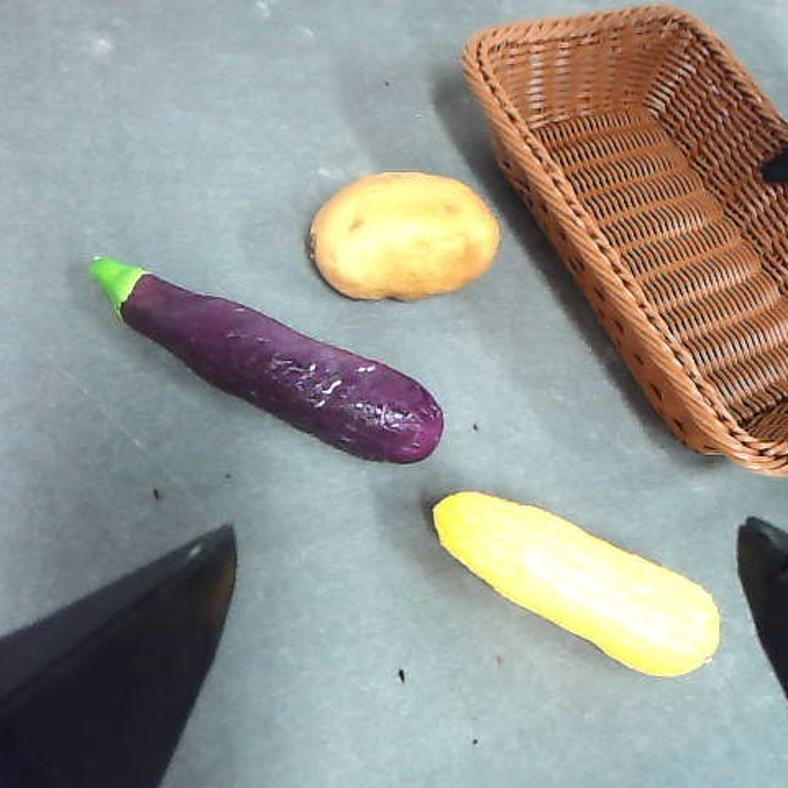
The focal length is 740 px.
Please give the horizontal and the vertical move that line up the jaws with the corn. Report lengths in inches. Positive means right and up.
+1.4, -4.3
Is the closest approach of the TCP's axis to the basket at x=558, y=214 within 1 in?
nope
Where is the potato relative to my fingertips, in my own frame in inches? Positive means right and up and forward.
-1.6, +0.7, +9.6
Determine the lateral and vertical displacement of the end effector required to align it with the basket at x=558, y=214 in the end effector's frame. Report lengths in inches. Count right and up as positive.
+1.4, +1.0
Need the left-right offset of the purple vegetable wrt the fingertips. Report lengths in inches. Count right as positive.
-3.5
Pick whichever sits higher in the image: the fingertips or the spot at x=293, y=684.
the fingertips
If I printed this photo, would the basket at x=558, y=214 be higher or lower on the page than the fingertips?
higher
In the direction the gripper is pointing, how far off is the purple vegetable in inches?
7.2
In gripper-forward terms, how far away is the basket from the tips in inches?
10.9
